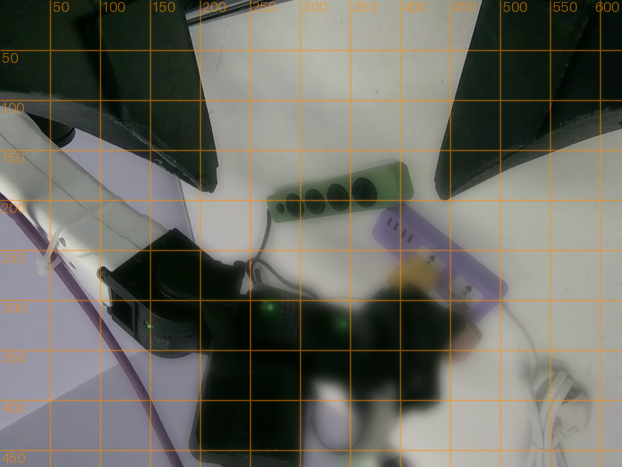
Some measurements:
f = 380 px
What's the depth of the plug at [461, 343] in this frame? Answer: Approximately 13.8 in.
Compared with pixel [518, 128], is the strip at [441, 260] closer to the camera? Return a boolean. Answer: False
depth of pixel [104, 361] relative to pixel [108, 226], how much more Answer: Roughly 25.4 in farther from the camera.
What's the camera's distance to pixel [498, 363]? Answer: That's 17.5 in.
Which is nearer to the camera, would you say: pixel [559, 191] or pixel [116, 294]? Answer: Pixel [116, 294], it seems.
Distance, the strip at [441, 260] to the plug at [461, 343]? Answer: Around 3.8 in.
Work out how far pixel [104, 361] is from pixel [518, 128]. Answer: Best guess: 40.9 in.
